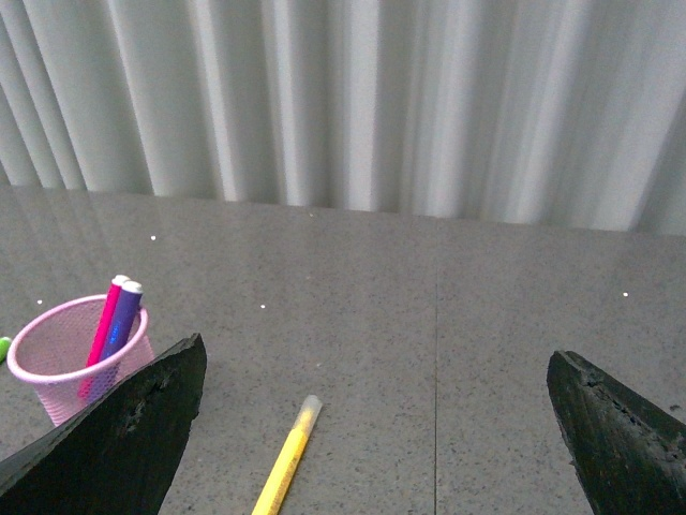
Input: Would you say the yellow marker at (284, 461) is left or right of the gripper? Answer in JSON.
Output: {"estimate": "left"}
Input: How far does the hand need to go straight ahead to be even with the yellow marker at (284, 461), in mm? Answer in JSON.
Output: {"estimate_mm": 117}
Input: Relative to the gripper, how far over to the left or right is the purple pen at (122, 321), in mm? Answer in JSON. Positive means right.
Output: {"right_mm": -164}
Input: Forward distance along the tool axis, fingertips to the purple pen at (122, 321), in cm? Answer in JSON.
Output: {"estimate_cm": 16.3}
